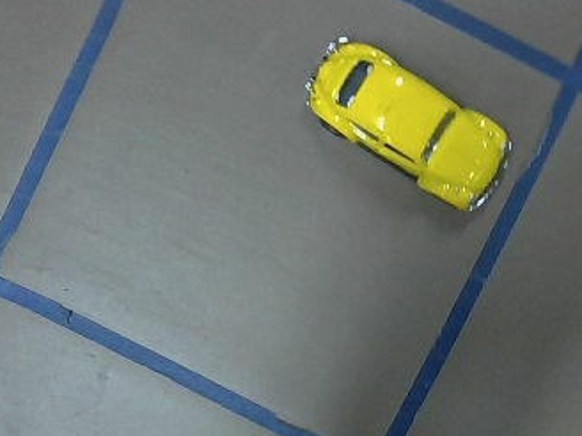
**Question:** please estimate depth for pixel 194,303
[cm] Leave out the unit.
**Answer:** 43.7

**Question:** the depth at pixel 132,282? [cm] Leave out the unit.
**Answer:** 43.8

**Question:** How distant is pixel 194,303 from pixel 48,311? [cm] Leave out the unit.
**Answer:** 7.6

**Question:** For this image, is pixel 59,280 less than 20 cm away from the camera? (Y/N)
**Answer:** N.

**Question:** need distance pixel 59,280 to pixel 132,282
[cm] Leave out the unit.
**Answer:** 3.8

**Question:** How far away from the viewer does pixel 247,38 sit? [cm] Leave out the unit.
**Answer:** 43.8

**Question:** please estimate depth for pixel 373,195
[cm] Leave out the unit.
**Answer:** 43.5

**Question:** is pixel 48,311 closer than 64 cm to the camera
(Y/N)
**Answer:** Y.

